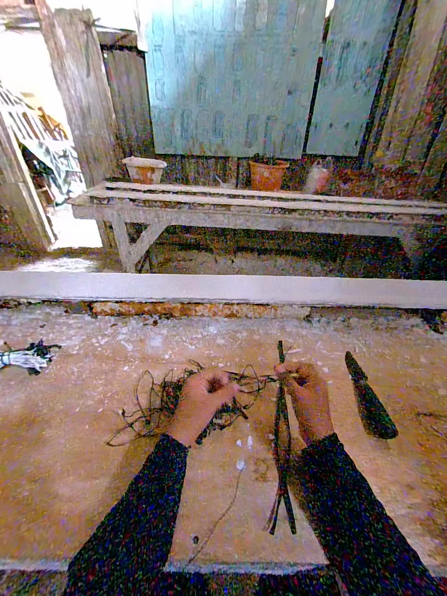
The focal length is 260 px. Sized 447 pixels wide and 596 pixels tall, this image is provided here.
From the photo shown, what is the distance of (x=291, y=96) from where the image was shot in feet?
6.231

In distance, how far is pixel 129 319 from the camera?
661mm

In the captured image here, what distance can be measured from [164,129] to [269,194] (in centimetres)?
123.8

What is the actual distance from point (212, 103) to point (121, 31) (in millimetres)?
743

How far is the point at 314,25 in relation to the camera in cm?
164.4

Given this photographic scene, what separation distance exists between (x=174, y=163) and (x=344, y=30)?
1509 mm

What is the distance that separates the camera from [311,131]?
222.6 centimetres

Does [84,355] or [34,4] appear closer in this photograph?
[84,355]

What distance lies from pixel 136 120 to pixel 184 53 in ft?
1.946

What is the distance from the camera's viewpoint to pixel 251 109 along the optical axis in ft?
6.606

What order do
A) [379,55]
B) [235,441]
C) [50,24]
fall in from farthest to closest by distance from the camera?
[379,55], [50,24], [235,441]

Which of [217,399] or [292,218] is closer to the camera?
[217,399]

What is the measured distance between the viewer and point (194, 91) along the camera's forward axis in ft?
6.563

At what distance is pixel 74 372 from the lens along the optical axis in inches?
20.60

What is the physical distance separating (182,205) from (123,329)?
103.3 centimetres

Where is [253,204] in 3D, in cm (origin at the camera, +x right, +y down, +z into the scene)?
(17.5, -55.5, 152.9)

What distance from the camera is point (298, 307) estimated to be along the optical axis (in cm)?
66.1

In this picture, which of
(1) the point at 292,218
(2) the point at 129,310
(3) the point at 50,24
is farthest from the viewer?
(3) the point at 50,24

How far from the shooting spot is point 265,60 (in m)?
1.817

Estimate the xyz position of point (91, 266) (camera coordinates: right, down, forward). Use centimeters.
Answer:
(-132.5, -32.1, 259.4)

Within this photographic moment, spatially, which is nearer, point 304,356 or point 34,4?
point 304,356

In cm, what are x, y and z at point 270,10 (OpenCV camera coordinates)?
(29.7, -182.3, 163.9)

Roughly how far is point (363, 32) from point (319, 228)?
153.8 centimetres
